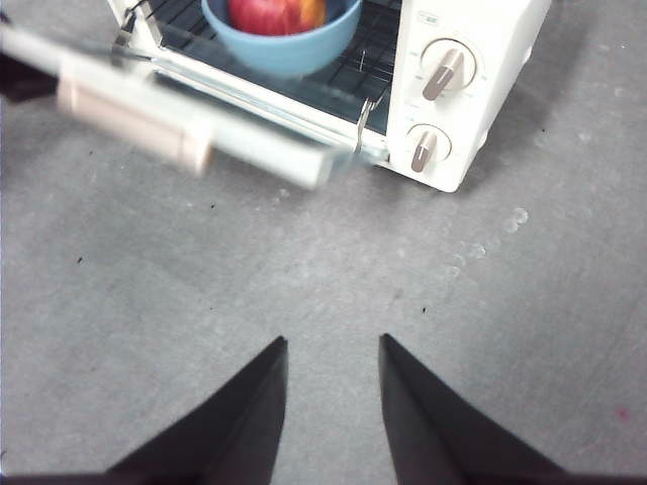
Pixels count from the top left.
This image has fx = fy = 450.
Prompt: wrist cam: the apple above or below the jaws' center line, how far
(A) up 10 cm (B) down 10 cm
Response: (A)

Prompt: In which lateral direction, left or right, does the apple sit relative to the gripper?
(A) left (B) right
Response: (A)

Prompt: How much lateral travel brings the tool tip in line with the blue bowl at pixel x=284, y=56?
(A) right 3 cm (B) left 3 cm
Response: (B)

Prompt: From the gripper's perspective, how far above or below its aim is the blue bowl?
(A) up 8 cm (B) down 8 cm
Response: (A)

Prompt: How far forward of the tool tip is the blue bowl, along the tool axis?
(A) 26 cm (B) 45 cm (C) 80 cm
Response: (A)

Prompt: How far in front of the end effector tip, along its axis, is the apple?
(A) 41 cm (B) 28 cm
Response: (B)

